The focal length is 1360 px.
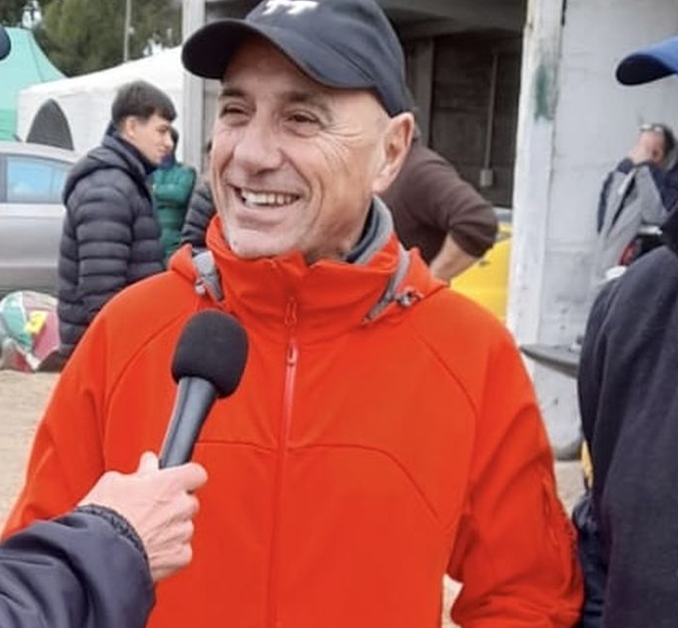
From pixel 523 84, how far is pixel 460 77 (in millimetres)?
4764

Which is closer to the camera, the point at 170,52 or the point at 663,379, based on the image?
the point at 663,379

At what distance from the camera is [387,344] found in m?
2.09

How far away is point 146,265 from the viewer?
21.9 ft

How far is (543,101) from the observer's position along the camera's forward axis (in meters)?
7.83

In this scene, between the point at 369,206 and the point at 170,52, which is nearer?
the point at 369,206

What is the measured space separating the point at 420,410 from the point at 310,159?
41 cm

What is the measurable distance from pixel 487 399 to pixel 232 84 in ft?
2.05

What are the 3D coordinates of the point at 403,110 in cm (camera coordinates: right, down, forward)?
(10, -32, 221)

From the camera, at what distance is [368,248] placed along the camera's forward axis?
2.15 meters

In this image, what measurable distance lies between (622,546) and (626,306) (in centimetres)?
37

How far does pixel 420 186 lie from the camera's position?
605 cm

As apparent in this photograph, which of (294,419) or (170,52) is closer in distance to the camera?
(294,419)

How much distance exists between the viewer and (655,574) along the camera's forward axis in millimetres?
1840

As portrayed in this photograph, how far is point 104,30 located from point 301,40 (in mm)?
34499

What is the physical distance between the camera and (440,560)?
2066mm

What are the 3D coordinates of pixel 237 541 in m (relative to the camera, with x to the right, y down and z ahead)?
(-0.15, 0.34, 1.99)

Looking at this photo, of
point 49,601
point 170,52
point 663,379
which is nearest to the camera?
point 49,601

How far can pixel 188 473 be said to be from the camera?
5.32ft

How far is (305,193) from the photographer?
208cm

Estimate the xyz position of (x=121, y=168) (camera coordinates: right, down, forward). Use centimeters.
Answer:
(-108, -71, 676)

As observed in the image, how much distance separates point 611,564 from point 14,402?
800 centimetres

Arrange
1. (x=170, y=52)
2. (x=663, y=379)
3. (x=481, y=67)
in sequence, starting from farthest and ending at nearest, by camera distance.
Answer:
(x=170, y=52)
(x=481, y=67)
(x=663, y=379)
